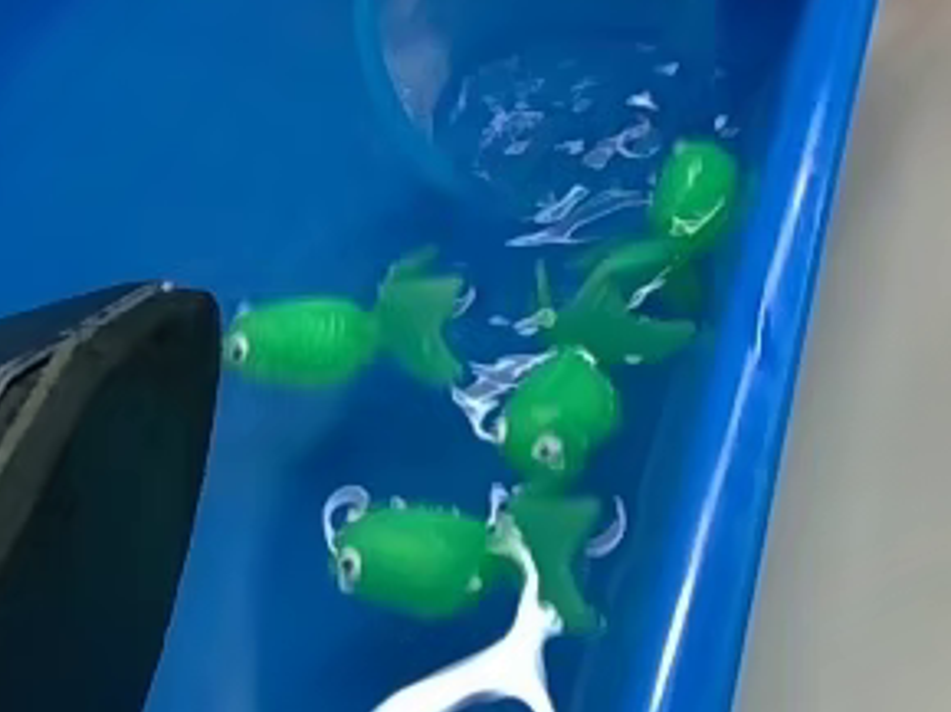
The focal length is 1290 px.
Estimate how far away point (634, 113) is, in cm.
23.8
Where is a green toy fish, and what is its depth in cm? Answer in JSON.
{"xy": [562, 415], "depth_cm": 18.8}
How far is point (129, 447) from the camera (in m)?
0.075
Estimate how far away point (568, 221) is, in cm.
22.2
